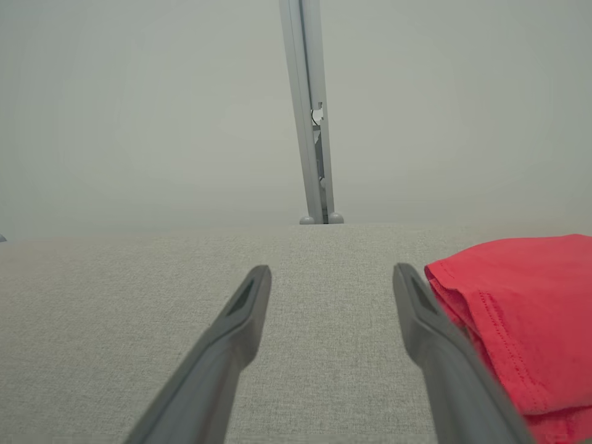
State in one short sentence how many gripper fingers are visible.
Two gripper fingers are visible.
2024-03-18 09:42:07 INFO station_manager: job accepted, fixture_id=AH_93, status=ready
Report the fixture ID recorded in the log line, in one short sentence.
The fixture ID is AH_93.
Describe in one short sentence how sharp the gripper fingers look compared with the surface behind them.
The gripper fingers look blurrier than the surface behind them.
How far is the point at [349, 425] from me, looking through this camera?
19.4 centimeters or so.
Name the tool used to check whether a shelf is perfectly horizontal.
A spirit level
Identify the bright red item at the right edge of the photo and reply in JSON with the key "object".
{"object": "folded cloth"}
